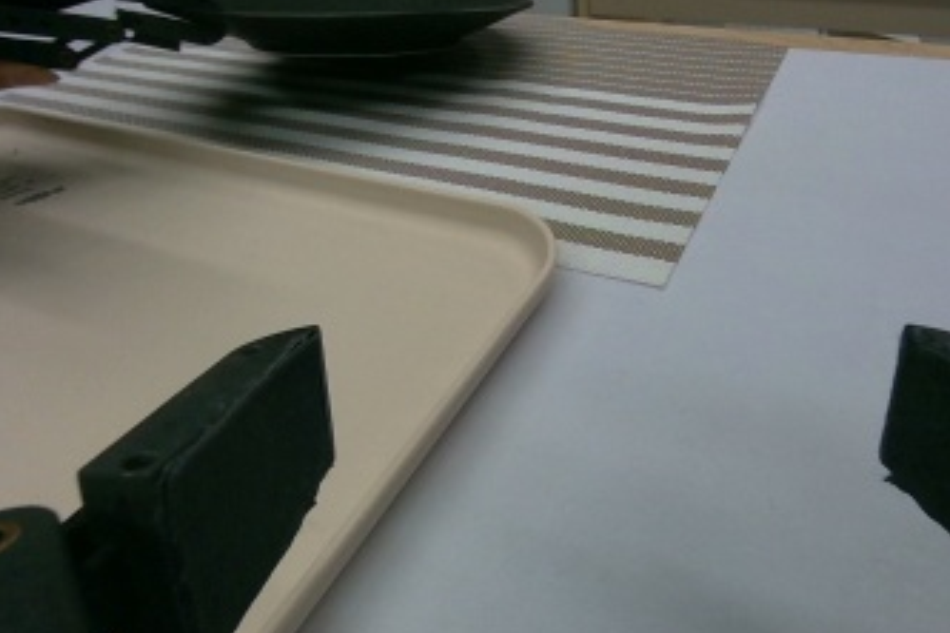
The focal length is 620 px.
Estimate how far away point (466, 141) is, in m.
0.30
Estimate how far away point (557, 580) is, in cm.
13.6
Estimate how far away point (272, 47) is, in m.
0.35
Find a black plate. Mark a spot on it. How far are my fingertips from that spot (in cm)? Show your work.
Where the fingertips would meet: pixel (601, 343), depth ~ 11.2 cm
Black plate: pixel (289, 21), depth ~ 32.8 cm
Forward = object depth - fingertip depth = 32.8 - 11.2 = 21.6 cm
Right of the fingertips ~ -14.8 cm
Down from the fingertips ~ -15.9 cm
Straight-line distance = sqrt(forward**2 + right**2 + down**2) = sqrt(21.6**2 + (-14.8)**2 + (-15.9)**2) = 30.6 cm
